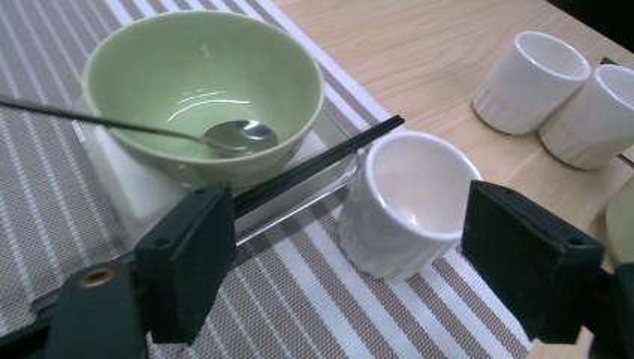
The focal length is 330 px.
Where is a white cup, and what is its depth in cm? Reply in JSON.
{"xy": [407, 202], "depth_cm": 21.9}
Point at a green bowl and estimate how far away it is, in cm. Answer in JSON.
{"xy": [202, 83], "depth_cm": 22.5}
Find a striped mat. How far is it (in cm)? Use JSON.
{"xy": [314, 307], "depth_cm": 18.2}
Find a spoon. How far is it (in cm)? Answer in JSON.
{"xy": [241, 135], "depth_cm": 21.1}
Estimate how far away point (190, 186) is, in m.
0.16
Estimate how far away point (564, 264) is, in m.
0.06
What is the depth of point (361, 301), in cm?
18.8
